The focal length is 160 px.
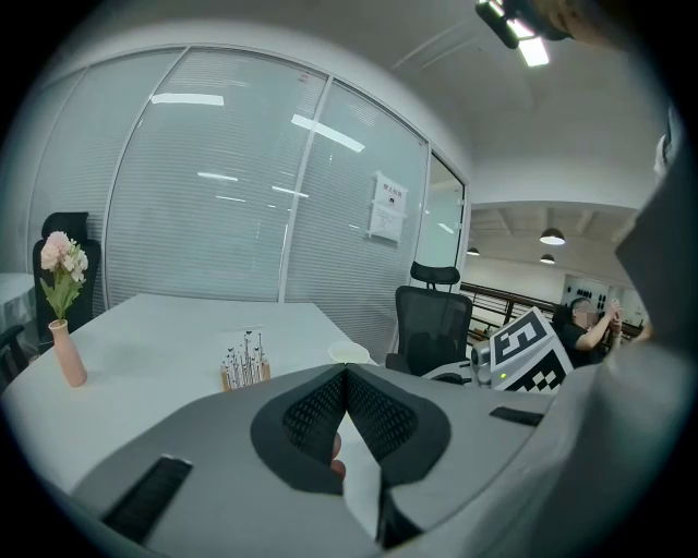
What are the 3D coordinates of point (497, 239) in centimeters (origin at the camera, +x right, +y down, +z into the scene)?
(517.3, -137.2, 454.6)

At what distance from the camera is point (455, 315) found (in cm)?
94.2

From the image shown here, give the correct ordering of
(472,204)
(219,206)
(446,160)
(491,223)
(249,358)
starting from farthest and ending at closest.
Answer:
(491,223) > (472,204) > (446,160) > (219,206) > (249,358)

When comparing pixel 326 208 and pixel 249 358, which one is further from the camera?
pixel 326 208

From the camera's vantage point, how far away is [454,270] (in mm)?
1037

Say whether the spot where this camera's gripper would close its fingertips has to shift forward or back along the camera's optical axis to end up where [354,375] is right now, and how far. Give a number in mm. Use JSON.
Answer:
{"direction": "back", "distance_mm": 20}

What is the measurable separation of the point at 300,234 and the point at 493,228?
6.515 metres

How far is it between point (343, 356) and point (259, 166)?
99.6cm

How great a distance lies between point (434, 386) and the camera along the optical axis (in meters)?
0.062

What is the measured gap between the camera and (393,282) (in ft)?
4.480

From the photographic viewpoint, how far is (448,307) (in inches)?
38.04

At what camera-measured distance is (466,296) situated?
3.180 feet

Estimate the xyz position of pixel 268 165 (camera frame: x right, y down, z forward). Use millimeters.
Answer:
(-449, -626, 747)

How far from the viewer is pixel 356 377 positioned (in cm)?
8.8

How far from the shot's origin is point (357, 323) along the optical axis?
4.096 ft

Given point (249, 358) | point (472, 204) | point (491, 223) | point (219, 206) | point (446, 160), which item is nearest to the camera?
point (249, 358)

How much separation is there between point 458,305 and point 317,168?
1.250 m

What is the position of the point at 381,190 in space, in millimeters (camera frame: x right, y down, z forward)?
(230, -659, 1130)

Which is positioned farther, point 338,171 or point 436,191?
point 436,191

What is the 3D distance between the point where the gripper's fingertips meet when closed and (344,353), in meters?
0.335

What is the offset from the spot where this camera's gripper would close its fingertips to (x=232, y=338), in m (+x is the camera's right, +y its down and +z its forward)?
(-0.244, 0.068, 0.170)

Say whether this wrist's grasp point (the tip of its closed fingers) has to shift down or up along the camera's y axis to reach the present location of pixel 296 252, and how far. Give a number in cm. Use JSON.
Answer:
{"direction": "up", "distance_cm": 20.5}

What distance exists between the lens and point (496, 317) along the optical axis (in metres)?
2.731

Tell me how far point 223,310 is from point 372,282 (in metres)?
0.977

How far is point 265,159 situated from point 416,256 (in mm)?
1363

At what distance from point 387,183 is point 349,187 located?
0.346 metres

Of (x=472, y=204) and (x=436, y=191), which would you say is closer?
(x=436, y=191)
